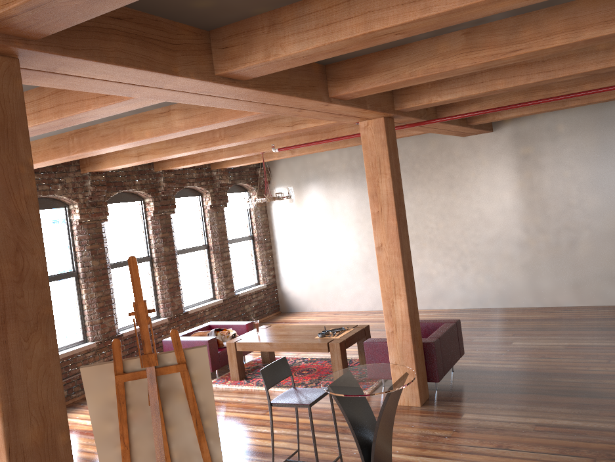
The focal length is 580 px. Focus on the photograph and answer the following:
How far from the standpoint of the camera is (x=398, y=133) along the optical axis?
9.04 metres

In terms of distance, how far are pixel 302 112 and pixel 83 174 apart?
4.67m

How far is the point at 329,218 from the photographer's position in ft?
38.7

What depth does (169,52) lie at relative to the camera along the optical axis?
3.12 metres

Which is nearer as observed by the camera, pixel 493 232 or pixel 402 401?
pixel 402 401

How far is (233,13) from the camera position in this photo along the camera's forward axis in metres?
3.18

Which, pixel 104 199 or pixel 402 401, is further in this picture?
pixel 104 199

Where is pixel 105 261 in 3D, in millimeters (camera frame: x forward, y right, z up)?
(8742, -3014, -457)

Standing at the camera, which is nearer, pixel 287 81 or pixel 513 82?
pixel 287 81

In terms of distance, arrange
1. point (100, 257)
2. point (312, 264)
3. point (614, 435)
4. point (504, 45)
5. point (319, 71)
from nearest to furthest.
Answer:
point (504, 45), point (319, 71), point (614, 435), point (100, 257), point (312, 264)

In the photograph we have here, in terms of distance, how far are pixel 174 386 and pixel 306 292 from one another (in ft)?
29.2

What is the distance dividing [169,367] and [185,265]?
7.27 meters

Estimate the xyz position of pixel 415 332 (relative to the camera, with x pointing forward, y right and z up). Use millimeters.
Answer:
(6263, 1161, -1081)

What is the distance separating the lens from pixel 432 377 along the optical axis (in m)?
6.45

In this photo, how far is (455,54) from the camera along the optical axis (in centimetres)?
416

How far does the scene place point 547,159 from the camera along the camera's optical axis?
9620 millimetres

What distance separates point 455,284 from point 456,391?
171 inches

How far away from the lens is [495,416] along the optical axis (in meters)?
5.71

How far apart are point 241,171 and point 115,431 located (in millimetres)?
8715

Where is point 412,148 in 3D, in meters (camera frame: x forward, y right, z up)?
(10.76, 1.96, 1.54)

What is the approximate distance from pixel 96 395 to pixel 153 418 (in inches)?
13.9

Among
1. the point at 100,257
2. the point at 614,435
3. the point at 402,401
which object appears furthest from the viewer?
the point at 100,257

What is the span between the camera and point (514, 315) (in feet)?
31.5
